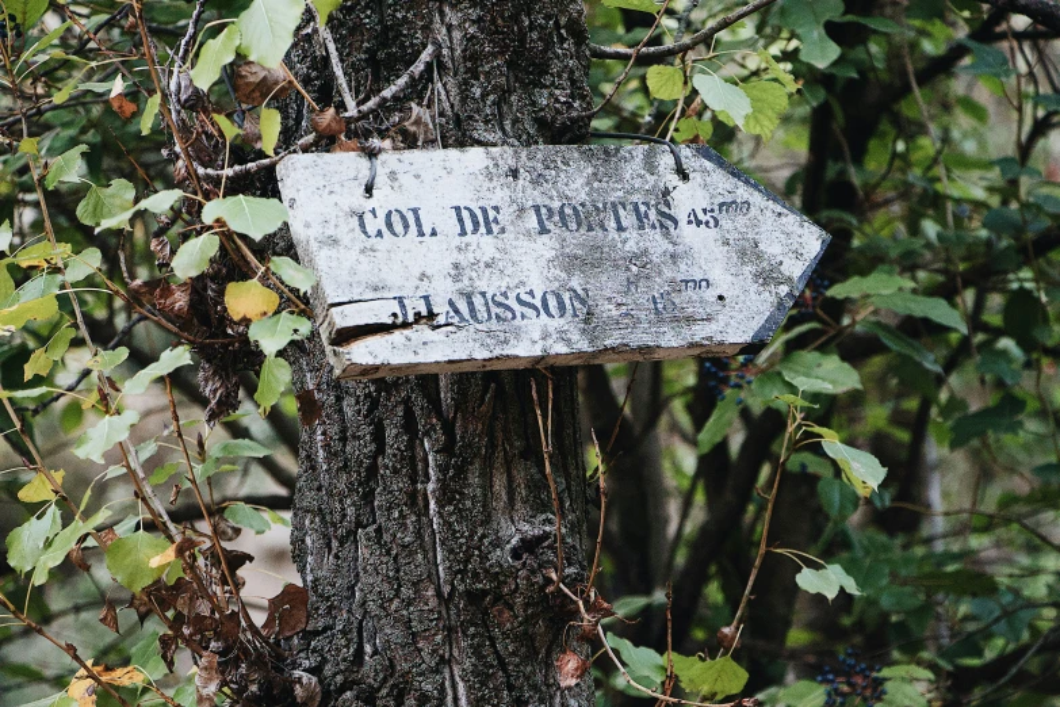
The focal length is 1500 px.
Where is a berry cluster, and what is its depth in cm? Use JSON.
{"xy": [852, 683], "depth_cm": 147.1}
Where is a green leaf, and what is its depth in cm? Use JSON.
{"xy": [922, 308], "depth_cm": 137.6}
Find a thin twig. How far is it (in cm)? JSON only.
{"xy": [320, 138], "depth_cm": 95.9}
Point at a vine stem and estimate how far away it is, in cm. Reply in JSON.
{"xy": [765, 524], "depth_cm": 104.0}
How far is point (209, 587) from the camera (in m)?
1.005
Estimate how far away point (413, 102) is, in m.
0.972
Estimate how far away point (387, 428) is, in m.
0.974
